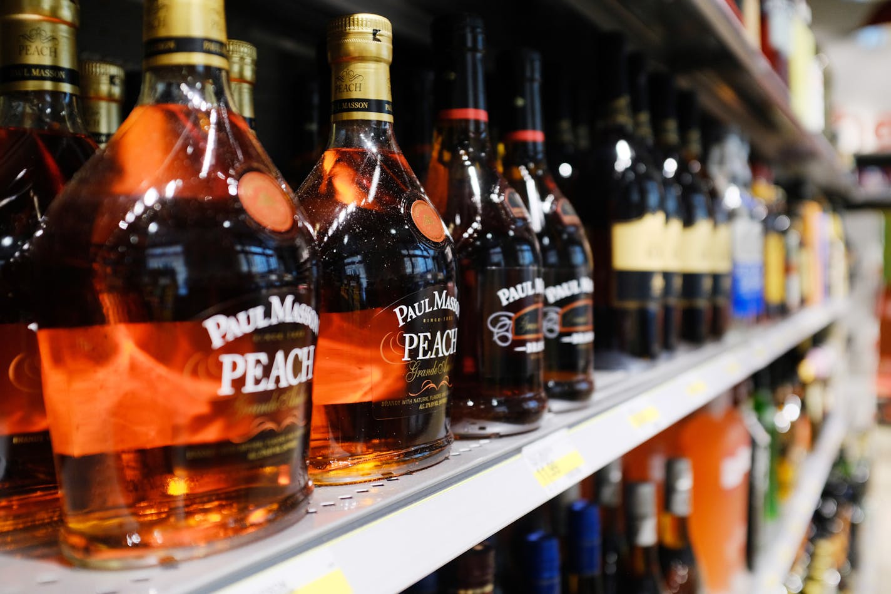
Let me know whether the gold foil bottle cap located at 360,38 exceeds 6 cm in width.
Answer:
no
Let me know whether the blue bottle cap located at 584,537 exceeds 1.5 cm in width.
Answer:
yes
What is the length of the liquor bottle located at 375,281 at its widest or tallest, whichever is longer?
Answer:
25.4 cm
The blue bottle cap located at 584,537 — real length?
Answer:
6.5 cm
Quick one: depth of the gold foil bottle cap located at 360,38?
Answer:
60.4 cm
